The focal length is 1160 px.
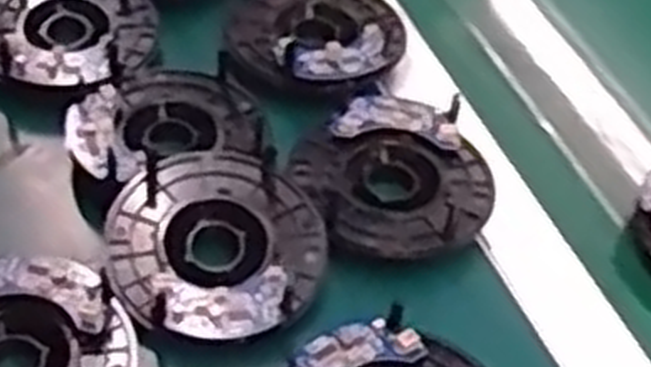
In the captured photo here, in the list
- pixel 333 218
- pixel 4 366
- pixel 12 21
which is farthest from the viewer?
pixel 12 21

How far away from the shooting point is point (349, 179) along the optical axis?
59.7 centimetres

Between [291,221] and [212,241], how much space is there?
4.0 cm

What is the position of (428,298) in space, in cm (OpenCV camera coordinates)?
(4.8, 5.5, 55.3)

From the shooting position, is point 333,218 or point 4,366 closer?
point 4,366

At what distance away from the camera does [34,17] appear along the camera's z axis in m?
0.658

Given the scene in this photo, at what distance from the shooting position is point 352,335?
0.508m

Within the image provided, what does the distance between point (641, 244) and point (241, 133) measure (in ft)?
0.698

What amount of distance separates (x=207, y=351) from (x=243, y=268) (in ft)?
0.141

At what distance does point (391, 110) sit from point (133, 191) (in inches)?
5.73

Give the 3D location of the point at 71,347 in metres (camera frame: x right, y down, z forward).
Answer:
(-0.111, 0.072, 0.502)

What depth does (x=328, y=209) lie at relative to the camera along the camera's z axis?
0.570 m

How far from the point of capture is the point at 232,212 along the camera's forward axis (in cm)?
56.3

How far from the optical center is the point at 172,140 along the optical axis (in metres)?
0.608

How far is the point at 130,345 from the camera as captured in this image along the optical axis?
0.512 metres

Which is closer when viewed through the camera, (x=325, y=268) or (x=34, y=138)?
(x=325, y=268)

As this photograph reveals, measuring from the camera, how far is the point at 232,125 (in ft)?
2.009

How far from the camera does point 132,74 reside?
63.1 centimetres

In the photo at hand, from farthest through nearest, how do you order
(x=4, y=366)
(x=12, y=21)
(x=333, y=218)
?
(x=12, y=21)
(x=333, y=218)
(x=4, y=366)

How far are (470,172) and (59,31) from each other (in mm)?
249

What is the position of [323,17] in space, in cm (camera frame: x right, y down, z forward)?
(-0.1, -9.7, 68.3)

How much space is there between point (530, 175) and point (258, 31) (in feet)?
1.130
